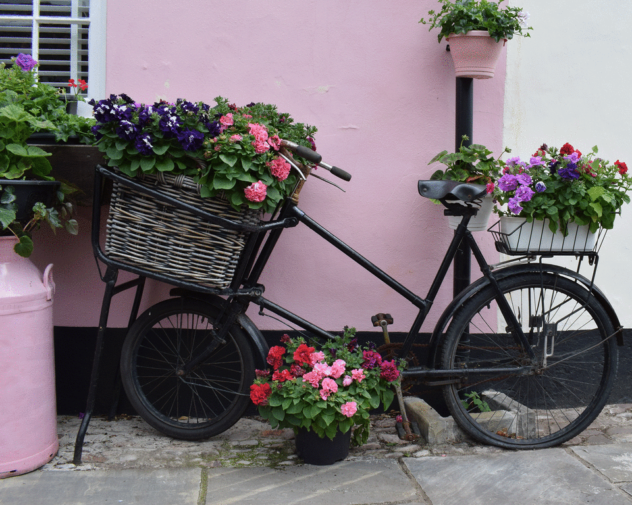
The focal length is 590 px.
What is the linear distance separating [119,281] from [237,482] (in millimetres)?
1394

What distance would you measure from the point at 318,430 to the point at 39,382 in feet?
4.39

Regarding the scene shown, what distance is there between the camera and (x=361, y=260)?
3.05 meters

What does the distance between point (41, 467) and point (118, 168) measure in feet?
4.91

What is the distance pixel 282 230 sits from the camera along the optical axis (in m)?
3.20

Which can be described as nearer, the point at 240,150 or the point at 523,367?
the point at 240,150

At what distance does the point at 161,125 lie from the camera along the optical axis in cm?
254

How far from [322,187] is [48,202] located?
147cm

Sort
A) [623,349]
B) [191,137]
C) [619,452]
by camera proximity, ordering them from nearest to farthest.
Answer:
[191,137] → [619,452] → [623,349]

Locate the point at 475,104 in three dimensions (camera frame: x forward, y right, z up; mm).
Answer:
(3422, 929, 860)

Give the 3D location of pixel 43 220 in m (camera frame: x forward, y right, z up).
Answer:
(3.21, -1.49, 0.17)

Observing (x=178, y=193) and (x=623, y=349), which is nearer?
(x=178, y=193)

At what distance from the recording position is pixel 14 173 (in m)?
2.61

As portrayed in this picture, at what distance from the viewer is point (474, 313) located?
307cm

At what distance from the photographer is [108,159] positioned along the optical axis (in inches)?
109

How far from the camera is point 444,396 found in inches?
122

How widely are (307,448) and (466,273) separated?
1.32m

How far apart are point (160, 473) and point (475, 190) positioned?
2.04m

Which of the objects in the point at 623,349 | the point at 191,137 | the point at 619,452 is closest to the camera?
the point at 191,137

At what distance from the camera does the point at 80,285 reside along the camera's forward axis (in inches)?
136

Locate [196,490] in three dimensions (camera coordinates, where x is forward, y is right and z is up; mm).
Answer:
(2674, -543, -1082)

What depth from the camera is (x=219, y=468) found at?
288 cm
